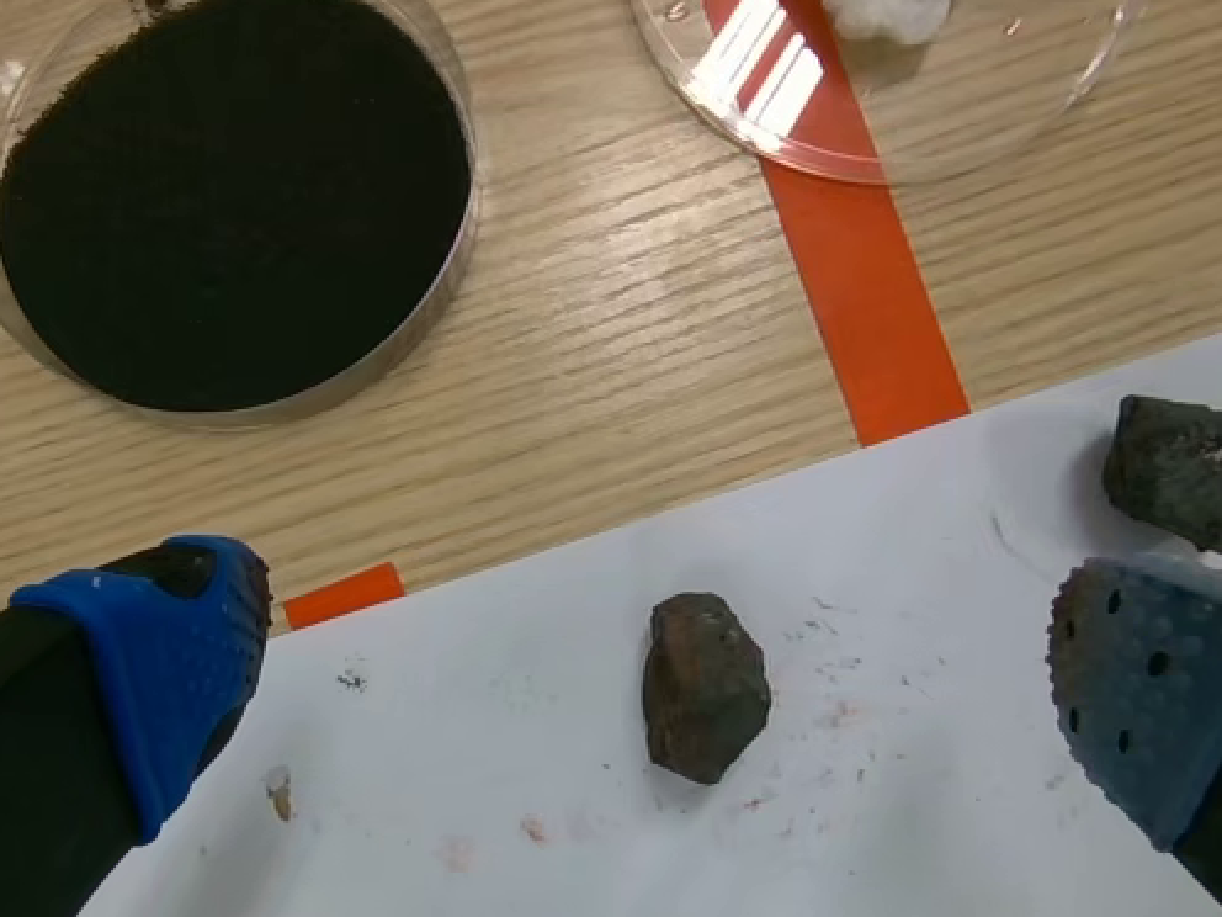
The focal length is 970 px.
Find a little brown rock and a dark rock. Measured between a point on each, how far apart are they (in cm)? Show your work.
Little brown rock: pixel (708, 686), depth ≈ 13.9 cm
Dark rock: pixel (1176, 467), depth ≈ 14.6 cm
Gap across the image ≈ 7.9 cm
Depth gap = 14.6 - 13.9 = 0.7 cm
Straight-line distance = √(gap across the image² + depth gap²) = √(7.9² + 0.7²) = 7.9 cm
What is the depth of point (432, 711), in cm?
16.1
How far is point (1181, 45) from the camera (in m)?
0.169
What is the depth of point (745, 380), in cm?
16.5
